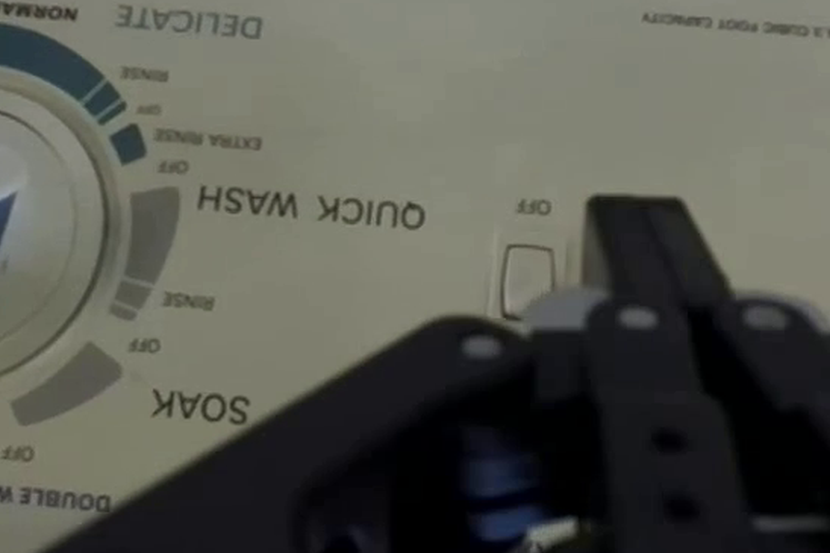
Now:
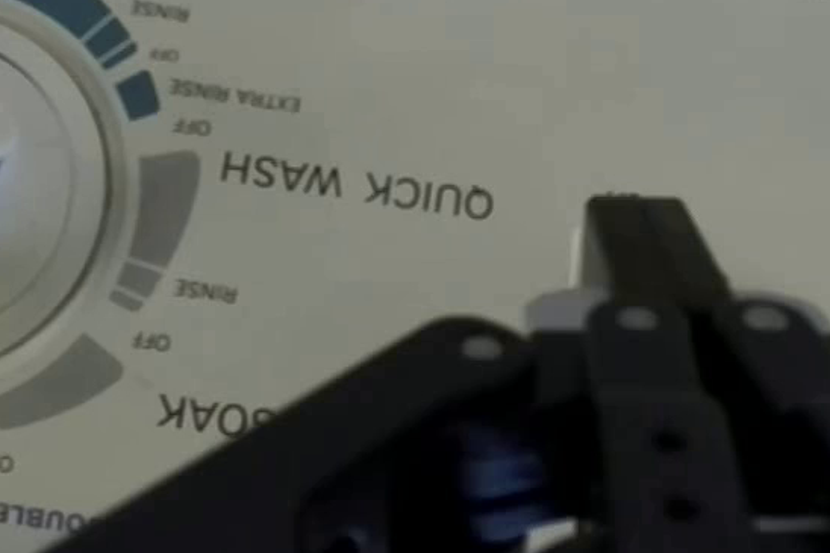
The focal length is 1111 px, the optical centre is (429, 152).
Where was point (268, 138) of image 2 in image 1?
[236, 172]
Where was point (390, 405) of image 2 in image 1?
on the gripper
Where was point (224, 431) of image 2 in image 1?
[208, 417]
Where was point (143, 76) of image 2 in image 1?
[131, 128]
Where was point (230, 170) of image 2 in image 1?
[205, 200]
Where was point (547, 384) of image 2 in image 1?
on the gripper
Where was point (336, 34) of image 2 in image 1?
[291, 85]
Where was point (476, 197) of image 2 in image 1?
[410, 211]
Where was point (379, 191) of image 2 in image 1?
[329, 211]
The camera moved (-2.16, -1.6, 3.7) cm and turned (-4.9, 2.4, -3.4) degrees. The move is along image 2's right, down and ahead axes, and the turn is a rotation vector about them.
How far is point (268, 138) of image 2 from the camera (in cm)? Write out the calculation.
In image 1: (236, 172)
Lens distortion: small
With the camera's turn undone = (236, 172) rotated by (4.9, -2.4, 3.4) degrees = (189, 64)
Shift in x = 189 - 268 = -79 px
Pixels from centre = 189 - 429 = -240 px
Depth = (focal length * move right - pixels from centre * move ahead) / shift = (1111 * (-2.16) - (-240) * 3.7) / (-79) = (-2399.76 - (-888)) / (-79) = -1511.76 / (-79) = 19.1 cm
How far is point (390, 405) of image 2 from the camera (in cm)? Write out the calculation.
In image 1: it moves with the camera, so can't triangulate
Depth: about 10.9 cm
